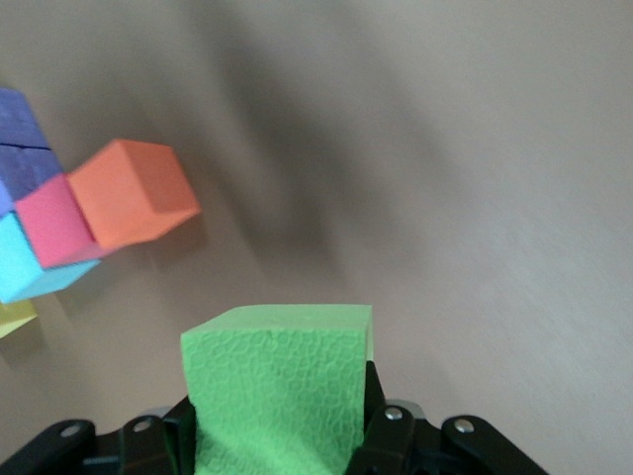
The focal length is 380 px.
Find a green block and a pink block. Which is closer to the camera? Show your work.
Green block: at (275, 371), depth ≈ 11.6 cm
Pink block: at (60, 237), depth ≈ 30.3 cm
Compare the depths: 11.6 < 30.3
Answer: green block
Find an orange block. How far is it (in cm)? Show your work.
Pixel: (133, 192)
Edge pixels: (84, 214), (180, 166)
Size in the image = √((180 - 84)² + (214 - 166)²) = 107 px
Actual size ≈ 8.3 cm
Depth = focal length · actual size / size in the image = 380 · 8.3 / 107 = 29.5 cm
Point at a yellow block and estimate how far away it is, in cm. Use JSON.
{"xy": [16, 314], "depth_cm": 38.9}
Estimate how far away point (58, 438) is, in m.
0.102
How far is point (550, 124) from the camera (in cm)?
24.9
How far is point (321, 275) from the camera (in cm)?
30.7
